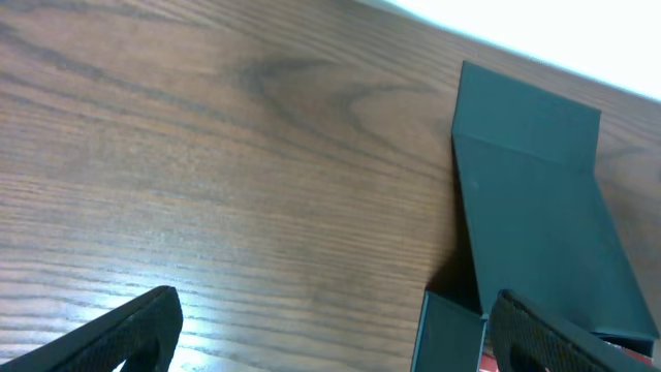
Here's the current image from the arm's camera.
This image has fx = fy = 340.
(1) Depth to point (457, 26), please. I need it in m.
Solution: Roughly 0.352 m.
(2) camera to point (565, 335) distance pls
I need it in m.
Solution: Roughly 0.067 m.
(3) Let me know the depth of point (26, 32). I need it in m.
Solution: Roughly 0.249 m.
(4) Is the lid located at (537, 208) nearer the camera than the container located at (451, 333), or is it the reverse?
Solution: The container.
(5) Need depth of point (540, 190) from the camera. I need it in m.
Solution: Roughly 0.352 m.
